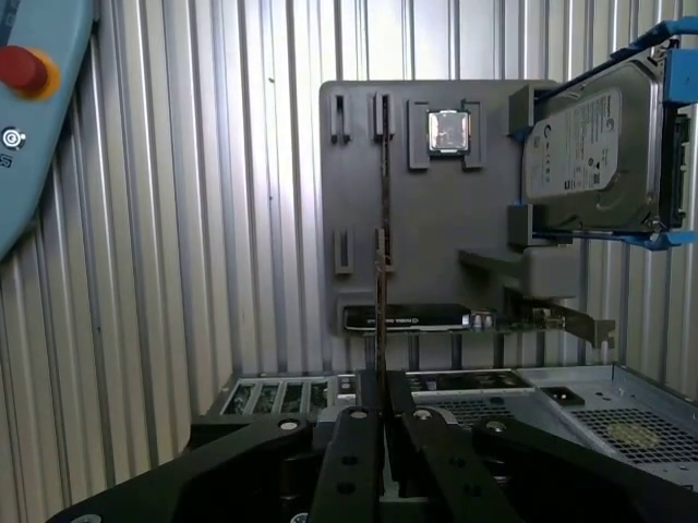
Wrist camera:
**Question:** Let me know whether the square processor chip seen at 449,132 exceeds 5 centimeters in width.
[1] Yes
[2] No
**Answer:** 2

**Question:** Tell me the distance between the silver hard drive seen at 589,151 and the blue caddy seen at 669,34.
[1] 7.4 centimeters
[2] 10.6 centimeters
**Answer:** 1

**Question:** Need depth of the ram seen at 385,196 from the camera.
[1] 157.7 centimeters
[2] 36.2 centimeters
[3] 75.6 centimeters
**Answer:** 2

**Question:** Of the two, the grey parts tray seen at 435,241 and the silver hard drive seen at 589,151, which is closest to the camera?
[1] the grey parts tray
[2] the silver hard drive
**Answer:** 2

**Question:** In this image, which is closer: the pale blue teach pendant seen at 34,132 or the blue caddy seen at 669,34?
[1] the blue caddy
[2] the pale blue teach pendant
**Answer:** 1

